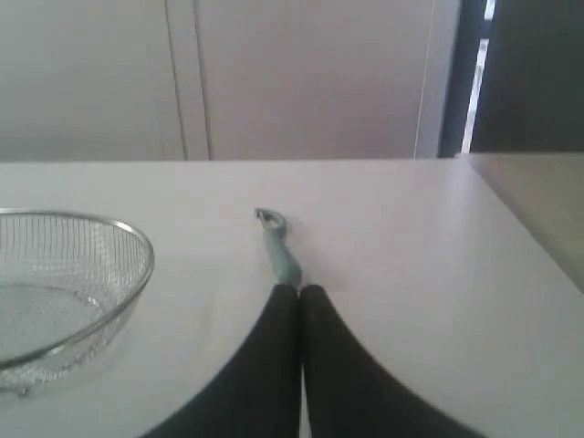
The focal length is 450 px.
Which is at less depth: the surface at [397, 98] or the surface at [68, 276]?
A. the surface at [68, 276] B. the surface at [397, 98]
-> A.
Does the surface at [300, 328] fall at a range of less than 0.04 m from the camera?
A. Yes B. No
-> B.
depth from camera for the surface at [499, 285]
A. 0.462 m B. 0.767 m
-> A.
